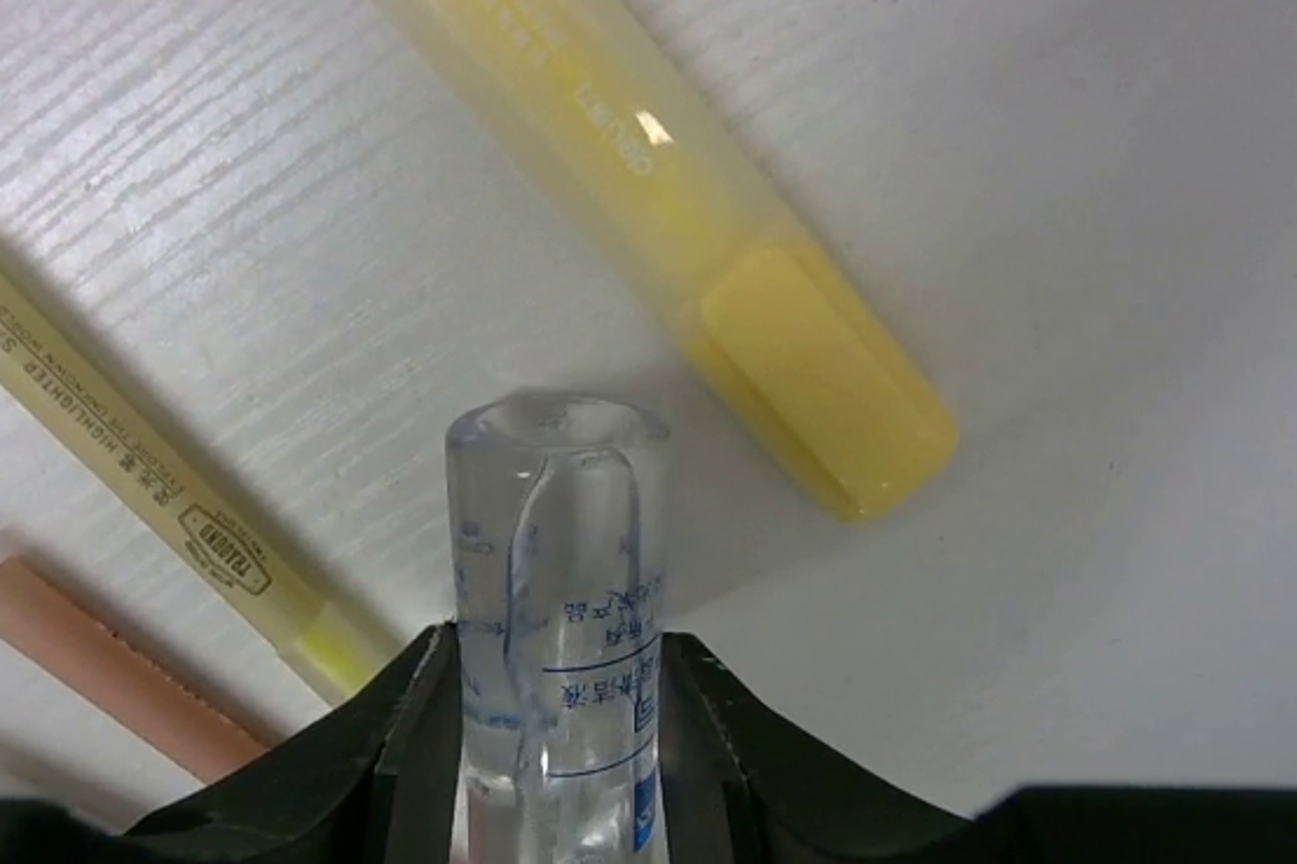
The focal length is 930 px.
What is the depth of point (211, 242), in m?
0.134
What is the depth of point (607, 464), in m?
0.121
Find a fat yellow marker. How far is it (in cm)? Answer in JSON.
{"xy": [684, 225], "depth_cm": 12.2}
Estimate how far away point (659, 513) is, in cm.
13.2
